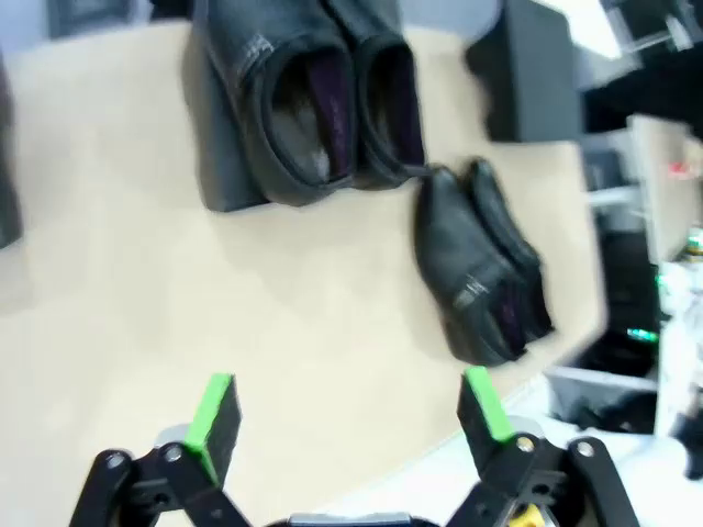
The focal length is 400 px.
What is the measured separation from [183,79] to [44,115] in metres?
0.156

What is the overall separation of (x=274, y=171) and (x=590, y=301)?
2.378ft

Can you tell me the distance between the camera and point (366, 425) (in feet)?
1.494

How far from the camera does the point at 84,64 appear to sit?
31.1 cm

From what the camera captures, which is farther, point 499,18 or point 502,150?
point 502,150

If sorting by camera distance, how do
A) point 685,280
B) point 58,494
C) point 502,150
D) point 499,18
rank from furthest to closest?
1. point 685,280
2. point 502,150
3. point 499,18
4. point 58,494

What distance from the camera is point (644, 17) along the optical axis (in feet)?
9.032

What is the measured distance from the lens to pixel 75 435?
11.68 inches

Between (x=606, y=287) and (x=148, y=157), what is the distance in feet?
6.001

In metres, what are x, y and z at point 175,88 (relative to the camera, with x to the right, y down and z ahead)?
(-0.184, -0.190, 0.361)

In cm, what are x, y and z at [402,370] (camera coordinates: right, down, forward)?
(6.4, 12.6, 48.4)

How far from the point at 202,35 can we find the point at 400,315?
0.376m

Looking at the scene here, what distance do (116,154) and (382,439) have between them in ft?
1.455

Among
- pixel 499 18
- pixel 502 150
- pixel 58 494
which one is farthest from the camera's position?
pixel 502 150

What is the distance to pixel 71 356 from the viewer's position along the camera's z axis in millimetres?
304

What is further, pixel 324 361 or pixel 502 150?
pixel 502 150

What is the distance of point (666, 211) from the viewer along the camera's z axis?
1.320m

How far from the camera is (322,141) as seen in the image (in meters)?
0.283

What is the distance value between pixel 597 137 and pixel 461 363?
217.3 cm

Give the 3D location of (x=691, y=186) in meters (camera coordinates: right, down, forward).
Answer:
(1.905, -0.468, 1.602)

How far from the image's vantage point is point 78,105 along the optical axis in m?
0.311

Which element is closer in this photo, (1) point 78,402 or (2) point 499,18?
(1) point 78,402

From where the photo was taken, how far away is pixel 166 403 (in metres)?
0.347
